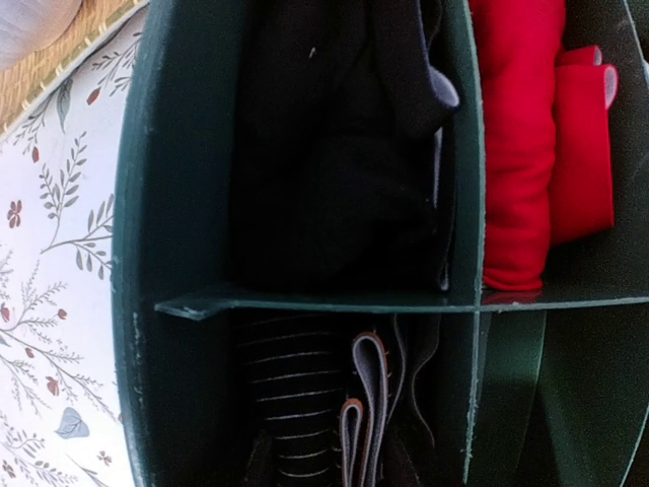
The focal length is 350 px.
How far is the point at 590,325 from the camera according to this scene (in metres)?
0.092

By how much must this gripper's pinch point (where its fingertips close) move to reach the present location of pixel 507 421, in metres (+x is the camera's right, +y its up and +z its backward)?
(0.077, -0.026, -0.028)

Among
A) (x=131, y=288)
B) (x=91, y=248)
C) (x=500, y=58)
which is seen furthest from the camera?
(x=91, y=248)

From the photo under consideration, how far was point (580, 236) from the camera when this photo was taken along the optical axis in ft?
0.278

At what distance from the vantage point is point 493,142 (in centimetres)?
7.5

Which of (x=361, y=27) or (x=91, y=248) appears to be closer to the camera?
(x=361, y=27)

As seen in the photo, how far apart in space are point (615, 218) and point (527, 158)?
0.117 ft

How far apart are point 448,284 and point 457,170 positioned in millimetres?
24

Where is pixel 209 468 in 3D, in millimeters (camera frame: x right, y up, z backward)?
(-29, -57, -70)

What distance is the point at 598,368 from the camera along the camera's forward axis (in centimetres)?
8.5

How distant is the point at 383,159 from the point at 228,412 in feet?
0.243

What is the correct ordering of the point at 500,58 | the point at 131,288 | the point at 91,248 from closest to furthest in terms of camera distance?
the point at 131,288, the point at 500,58, the point at 91,248

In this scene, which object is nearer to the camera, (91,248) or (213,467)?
(213,467)

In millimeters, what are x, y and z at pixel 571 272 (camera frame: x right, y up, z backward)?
(81, -10, -95)

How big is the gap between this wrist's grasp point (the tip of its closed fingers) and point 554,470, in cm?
9.6

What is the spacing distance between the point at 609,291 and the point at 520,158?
4.2cm

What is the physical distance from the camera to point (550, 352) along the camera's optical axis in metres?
0.115

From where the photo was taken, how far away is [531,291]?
0.248 feet

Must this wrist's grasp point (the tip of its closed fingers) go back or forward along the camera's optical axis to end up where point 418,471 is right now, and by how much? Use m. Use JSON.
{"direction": "back", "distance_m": 0.031}

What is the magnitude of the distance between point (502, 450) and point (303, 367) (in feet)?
0.378

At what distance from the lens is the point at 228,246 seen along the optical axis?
0.083 metres

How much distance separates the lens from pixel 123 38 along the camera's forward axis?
0.456 feet

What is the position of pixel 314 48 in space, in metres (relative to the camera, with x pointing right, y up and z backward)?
(-0.003, 0.047, -0.075)

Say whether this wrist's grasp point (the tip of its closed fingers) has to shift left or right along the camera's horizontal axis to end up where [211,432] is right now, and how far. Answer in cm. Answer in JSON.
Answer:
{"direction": "left", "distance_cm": 3.0}

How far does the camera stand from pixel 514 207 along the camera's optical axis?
76mm

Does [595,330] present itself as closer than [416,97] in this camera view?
No
